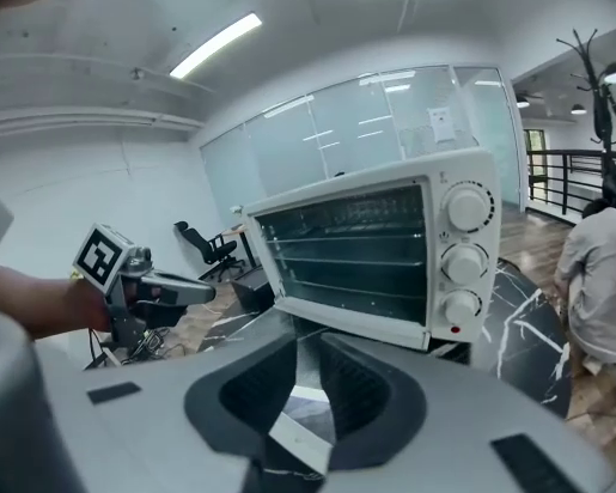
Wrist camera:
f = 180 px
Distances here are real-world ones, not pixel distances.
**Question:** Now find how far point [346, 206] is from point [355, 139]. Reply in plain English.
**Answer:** The distance from point [355, 139] to point [346, 206] is 254.8 cm.

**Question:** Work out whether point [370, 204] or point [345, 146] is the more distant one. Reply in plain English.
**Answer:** Of point [370, 204] and point [345, 146], the one sitting further away is point [345, 146].

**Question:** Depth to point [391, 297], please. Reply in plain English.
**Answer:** The distance from the camera to point [391, 297] is 31.9 cm.

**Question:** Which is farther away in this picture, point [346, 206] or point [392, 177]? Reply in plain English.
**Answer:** Measured from the camera, the farther of point [346, 206] and point [392, 177] is point [346, 206].

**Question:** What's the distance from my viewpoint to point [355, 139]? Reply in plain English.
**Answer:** The distance from the camera to point [355, 139] is 227.0 cm.

